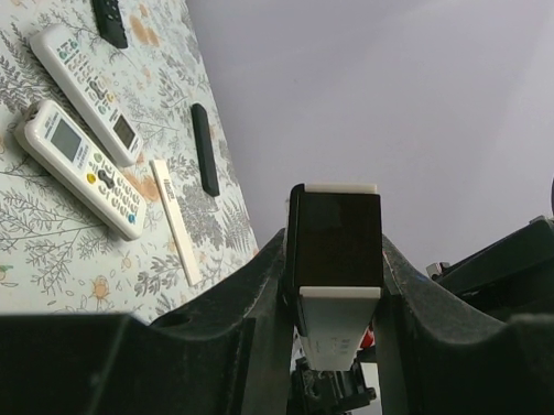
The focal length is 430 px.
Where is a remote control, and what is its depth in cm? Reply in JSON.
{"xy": [46, 132], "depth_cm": 30.4}
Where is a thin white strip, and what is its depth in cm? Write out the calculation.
Position in the image: (184, 244)
Edge pixels: (157, 160), (196, 282)
Size in the image = √((196 - 157)² + (282 - 160)²) = 128 px
Real size ≈ 15.0 cm
Distance = focal length · real size / size in the image = 430 · 15.0 / 128 = 50.4 cm
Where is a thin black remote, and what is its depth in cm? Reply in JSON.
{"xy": [204, 141], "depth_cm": 66.2}
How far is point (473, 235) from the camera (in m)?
0.804
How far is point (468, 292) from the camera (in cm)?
23.9
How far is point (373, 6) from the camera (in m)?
0.846
